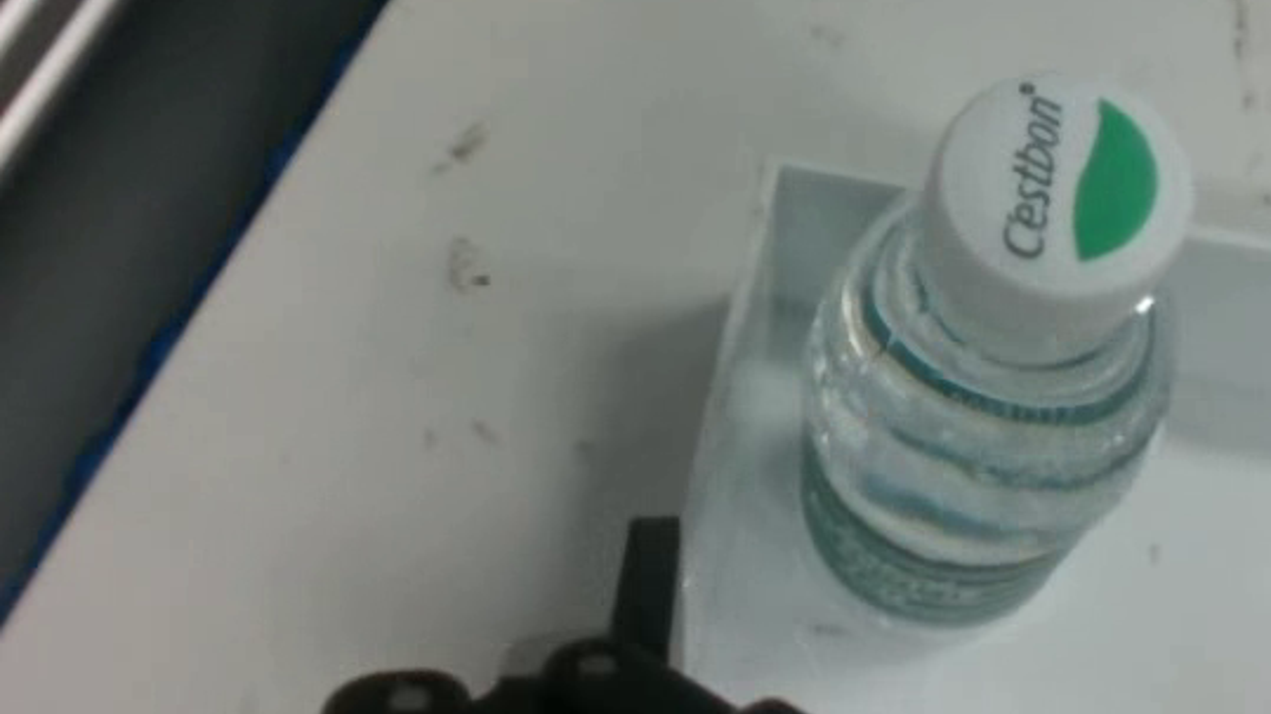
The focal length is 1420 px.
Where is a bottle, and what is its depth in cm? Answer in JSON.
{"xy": [986, 364], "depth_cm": 22.2}
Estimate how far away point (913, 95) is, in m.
0.41
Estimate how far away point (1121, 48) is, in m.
0.41
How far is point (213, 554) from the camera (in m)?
0.36
